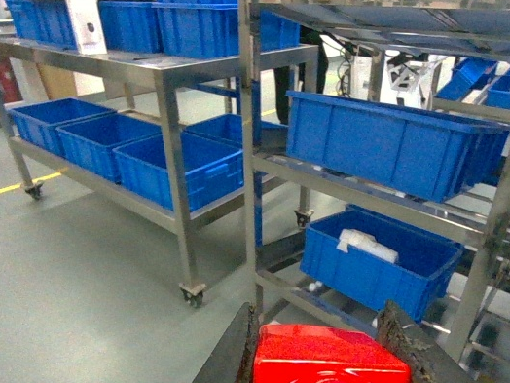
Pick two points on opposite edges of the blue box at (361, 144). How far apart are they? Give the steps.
Physical size ≈ 57.9 cm
Endpoints: (289, 132), (491, 166)
Size in pixels = √((491 − 289)² + (166 − 132)²) = 205 px
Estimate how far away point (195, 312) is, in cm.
153.2
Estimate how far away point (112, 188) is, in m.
1.59
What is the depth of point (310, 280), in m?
1.45
